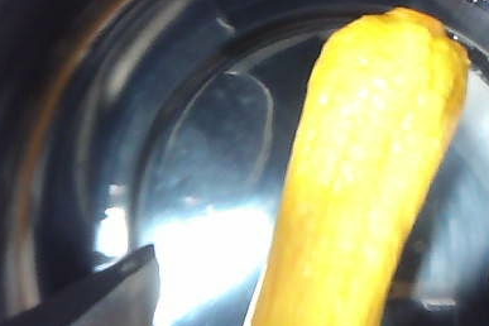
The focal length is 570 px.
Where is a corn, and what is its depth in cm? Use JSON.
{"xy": [386, 94], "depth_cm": 12.8}
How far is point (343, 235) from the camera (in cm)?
12.6
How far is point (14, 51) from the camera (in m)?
0.141
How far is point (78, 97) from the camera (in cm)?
16.4
